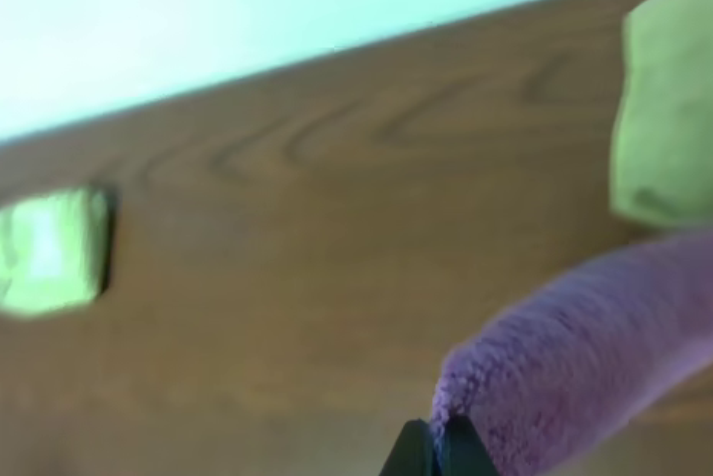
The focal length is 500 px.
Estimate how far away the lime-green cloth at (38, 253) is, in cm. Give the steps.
Actual size ≈ 14.1 cm
Endpoints: (36, 316), (41, 195)
Size in the image = sqrt((41 - 36)^2 + (316 - 195)^2) = 121 px
Distance = focal length * actual size / size in the image = 500 * 14.1 / 121 = 58.3 cm
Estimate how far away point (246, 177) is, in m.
0.507
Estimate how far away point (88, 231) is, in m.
0.532
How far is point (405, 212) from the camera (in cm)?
42.7
